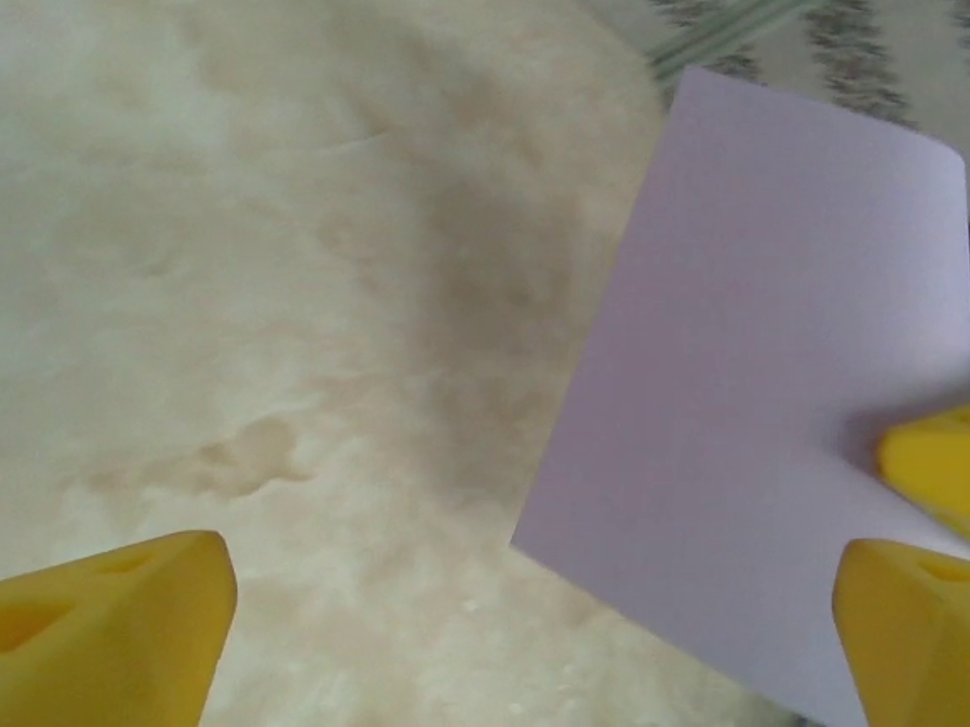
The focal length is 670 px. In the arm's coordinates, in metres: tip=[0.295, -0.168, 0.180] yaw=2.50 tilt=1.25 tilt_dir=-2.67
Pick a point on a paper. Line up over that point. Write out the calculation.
Paper: at (787, 310)
Spot straight below the gripper: (41, 646)
Gap right in the image ≈ 0.118 m
Gap up in the image ≈ 0.102 m
Image right, in the arm's axes = (cos(yaw), sin(yaw)) = (cos(2.50), sin(2.50)) = (-0.801, 0.598)
Image up, in the arm's axes = (-sin(yaw), cos(yaw)) = (-0.598, -0.801)
Move = gap right × image right + gap up × image up = 0.118 × (-0.801, 0.598) + 0.102 × (-0.598, -0.801) = (-0.156, -0.011) m
Target = tip + move = (0.295, -0.168) + (-0.156, -0.011) = (0.139, -0.179) m
Length of the move = √((-0.156)² + (-0.011)²) = 0.156 m
Lined up before the move (within 0.02 m)? 0.156 ≥ 0.02, so no
